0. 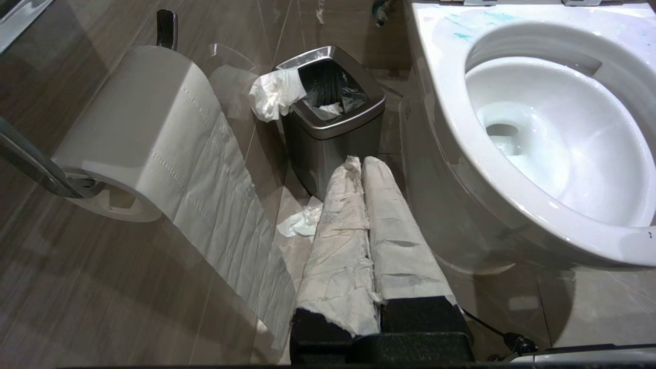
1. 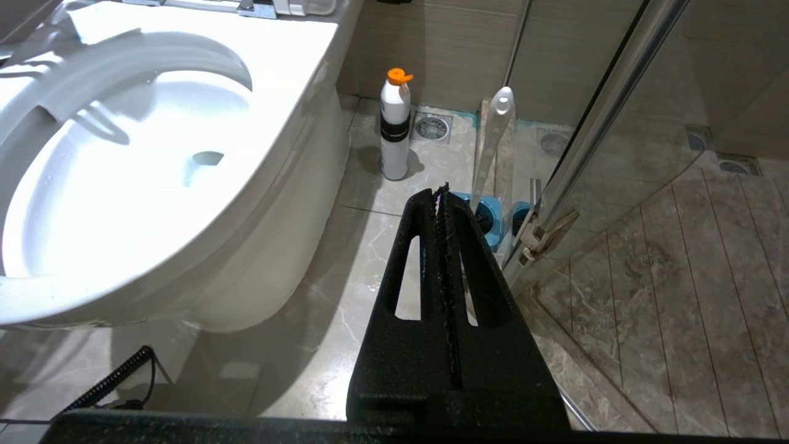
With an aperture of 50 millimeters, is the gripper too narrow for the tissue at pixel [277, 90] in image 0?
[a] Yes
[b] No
a
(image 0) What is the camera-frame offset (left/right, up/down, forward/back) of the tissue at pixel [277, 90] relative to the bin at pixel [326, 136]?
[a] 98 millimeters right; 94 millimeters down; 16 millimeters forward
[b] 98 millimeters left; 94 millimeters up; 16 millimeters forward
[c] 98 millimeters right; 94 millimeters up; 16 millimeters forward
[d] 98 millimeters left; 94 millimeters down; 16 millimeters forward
b
